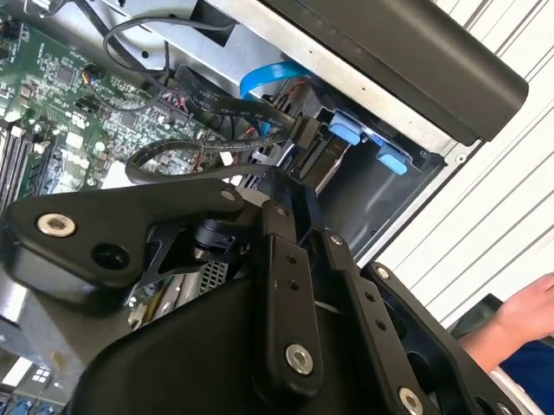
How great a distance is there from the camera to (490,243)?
39.8cm

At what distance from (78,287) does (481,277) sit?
473 millimetres

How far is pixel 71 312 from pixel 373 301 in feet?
0.240

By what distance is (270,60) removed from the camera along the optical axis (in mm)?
209

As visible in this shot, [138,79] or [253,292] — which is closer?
[253,292]

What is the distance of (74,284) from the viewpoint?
0.210 ft

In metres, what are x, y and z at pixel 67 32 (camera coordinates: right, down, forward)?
(-0.173, -0.145, 0.282)

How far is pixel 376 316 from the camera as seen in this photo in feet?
0.288

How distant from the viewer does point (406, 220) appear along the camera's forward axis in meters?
0.187

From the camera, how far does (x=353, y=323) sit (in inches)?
3.38

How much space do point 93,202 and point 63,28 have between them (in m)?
0.282

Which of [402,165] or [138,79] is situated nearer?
[402,165]

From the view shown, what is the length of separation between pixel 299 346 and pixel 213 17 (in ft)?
0.617

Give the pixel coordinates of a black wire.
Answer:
(243, 113)

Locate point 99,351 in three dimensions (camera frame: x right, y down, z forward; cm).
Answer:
(-3.2, 2.7, 6.2)

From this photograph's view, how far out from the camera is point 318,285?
109mm

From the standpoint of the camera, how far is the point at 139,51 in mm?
290

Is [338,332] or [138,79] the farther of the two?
[138,79]
